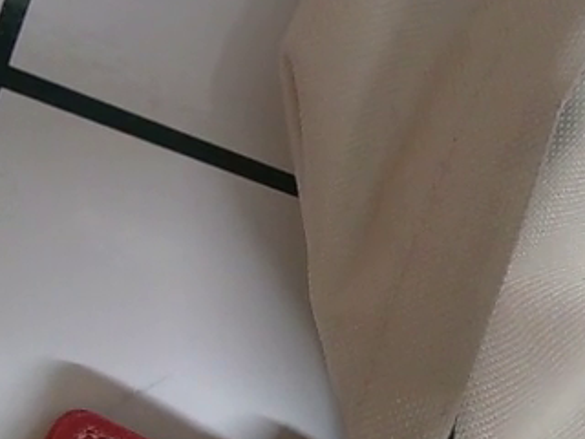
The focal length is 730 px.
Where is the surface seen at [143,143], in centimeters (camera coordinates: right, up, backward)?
(-2.8, 1.4, -13.5)

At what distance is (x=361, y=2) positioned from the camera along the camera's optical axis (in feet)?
0.459

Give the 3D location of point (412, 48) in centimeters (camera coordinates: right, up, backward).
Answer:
(2.3, 3.2, -13.8)

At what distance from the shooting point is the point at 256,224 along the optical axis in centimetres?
14.5

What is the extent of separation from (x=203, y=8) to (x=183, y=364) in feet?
0.224

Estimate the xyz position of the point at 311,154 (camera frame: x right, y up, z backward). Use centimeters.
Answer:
(0.4, 1.2, -13.9)

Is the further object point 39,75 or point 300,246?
point 300,246

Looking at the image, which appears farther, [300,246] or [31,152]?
[300,246]

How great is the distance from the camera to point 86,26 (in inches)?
5.14

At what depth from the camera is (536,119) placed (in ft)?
0.381

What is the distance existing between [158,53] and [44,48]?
20 millimetres

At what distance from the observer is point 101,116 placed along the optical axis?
132mm

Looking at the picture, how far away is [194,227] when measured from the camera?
0.459 ft

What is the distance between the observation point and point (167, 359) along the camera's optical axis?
0.457 ft

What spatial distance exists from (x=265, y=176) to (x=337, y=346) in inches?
1.48

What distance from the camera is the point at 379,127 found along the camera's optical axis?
0.450 ft

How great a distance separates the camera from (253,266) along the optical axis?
0.475ft

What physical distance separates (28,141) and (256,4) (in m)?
0.050

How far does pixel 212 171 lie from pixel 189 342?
1.32 inches
